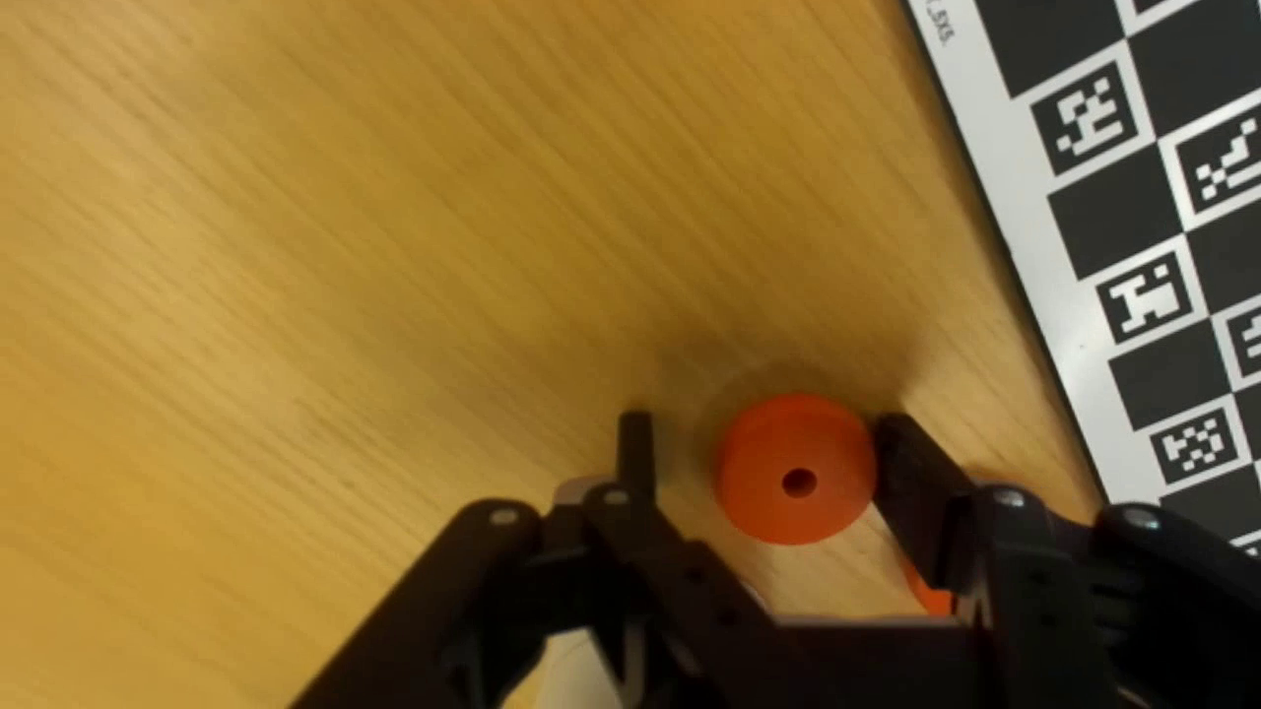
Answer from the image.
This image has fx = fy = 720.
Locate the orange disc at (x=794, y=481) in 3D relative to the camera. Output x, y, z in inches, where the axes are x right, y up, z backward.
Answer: (1.4, -1.1, -6.5)
